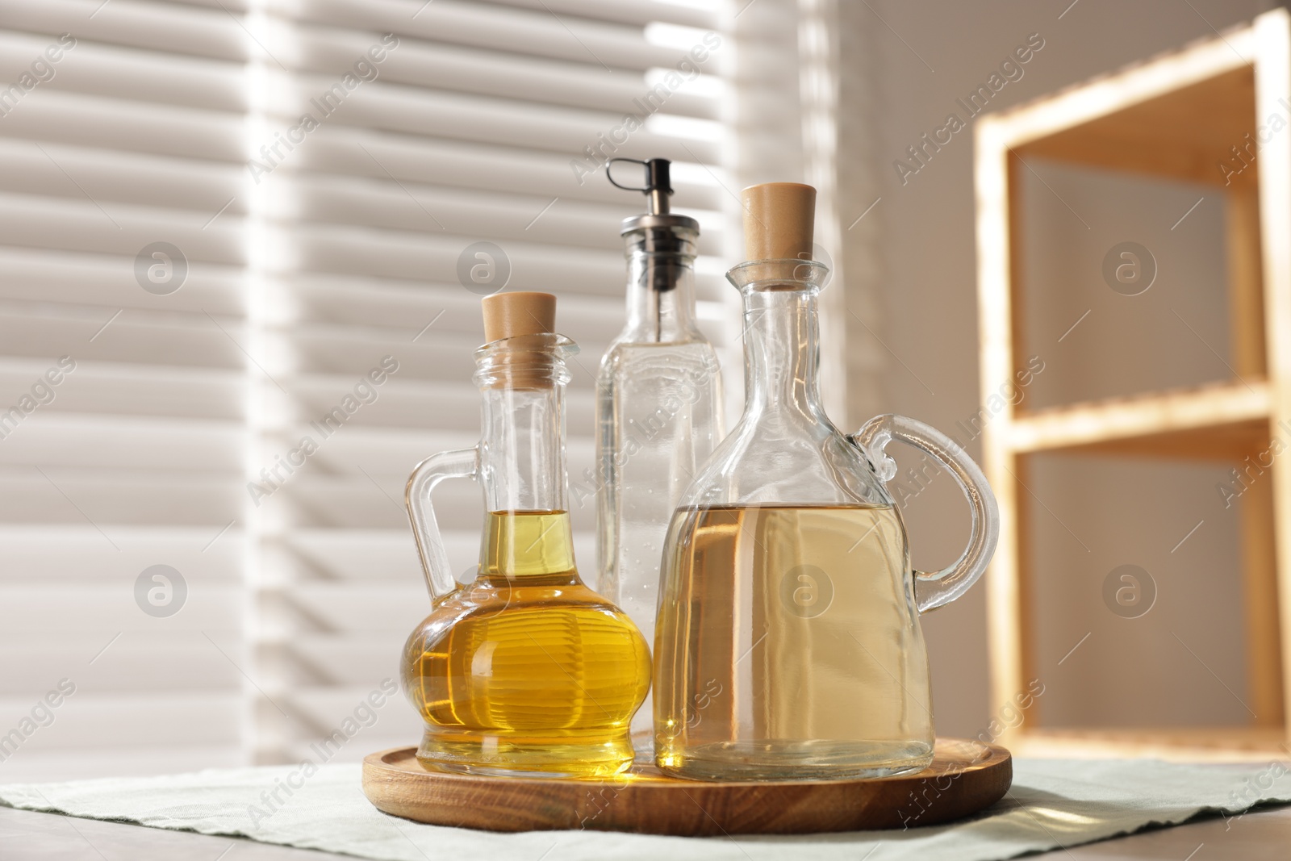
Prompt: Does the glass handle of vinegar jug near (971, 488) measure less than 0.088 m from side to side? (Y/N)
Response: Y

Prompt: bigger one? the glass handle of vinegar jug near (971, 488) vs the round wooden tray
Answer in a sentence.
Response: The round wooden tray comes out bigger.

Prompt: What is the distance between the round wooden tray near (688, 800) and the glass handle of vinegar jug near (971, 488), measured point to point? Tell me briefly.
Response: Approximately 0.189 m.

